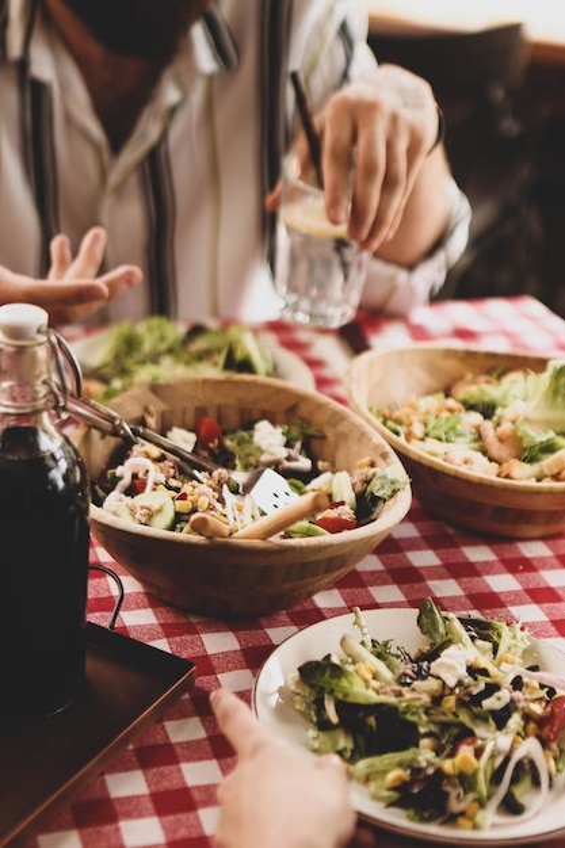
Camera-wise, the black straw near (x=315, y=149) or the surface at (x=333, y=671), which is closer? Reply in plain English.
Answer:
The surface at (x=333, y=671) is nearer the lens.
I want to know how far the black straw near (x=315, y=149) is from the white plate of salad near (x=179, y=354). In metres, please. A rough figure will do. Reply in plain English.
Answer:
About 0.2 m, straight-line.
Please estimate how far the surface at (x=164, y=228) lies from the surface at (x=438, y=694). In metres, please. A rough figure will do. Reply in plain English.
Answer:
Close to 0.9 m.
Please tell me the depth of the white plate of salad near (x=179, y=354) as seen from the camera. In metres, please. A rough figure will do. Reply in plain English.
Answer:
About 1.4 m from the camera.
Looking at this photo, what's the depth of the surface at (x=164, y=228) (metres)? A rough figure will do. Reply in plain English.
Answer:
The depth is 1.7 m.
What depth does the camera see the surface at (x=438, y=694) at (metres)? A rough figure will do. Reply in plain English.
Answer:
0.9 m.
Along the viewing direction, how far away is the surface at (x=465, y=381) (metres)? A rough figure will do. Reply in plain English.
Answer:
Somewhere near 1.3 m.
